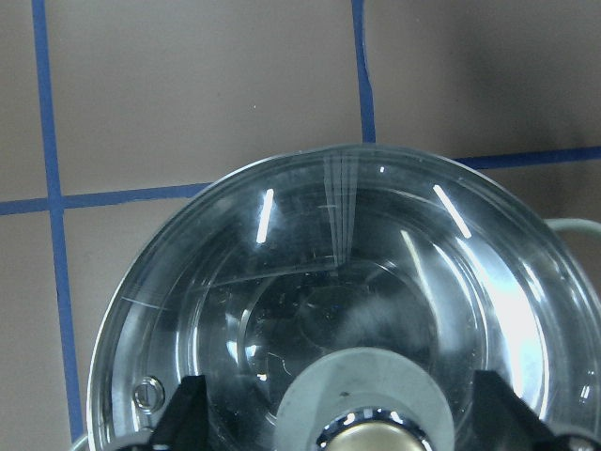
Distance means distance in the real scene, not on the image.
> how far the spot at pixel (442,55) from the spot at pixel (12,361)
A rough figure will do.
40 cm
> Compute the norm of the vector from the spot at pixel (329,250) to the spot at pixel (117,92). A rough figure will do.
20 cm
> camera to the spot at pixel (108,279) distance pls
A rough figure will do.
33 cm
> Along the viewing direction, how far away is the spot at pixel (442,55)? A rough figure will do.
33 cm
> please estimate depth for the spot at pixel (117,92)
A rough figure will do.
33 cm
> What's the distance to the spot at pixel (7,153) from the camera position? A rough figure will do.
33 cm
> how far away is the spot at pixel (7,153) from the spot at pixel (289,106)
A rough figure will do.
22 cm
